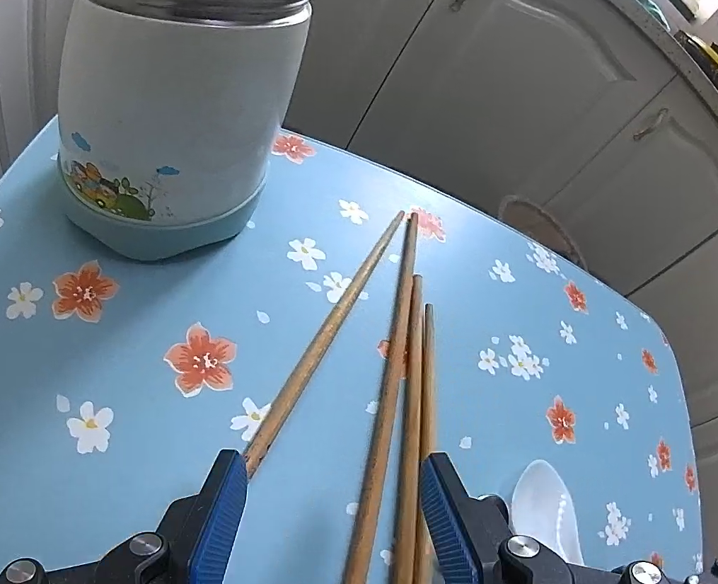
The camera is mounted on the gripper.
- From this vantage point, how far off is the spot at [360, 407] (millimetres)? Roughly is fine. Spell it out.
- one hundred ninety-one millimetres
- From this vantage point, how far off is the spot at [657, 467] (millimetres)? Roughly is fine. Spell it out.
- two hundred seventy-six millimetres
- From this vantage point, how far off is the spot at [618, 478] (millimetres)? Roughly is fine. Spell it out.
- two hundred forty-six millimetres
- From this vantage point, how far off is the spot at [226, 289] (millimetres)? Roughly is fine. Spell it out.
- one hundred ninety-five millimetres
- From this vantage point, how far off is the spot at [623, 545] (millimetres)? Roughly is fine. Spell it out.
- two hundred eighteen millimetres
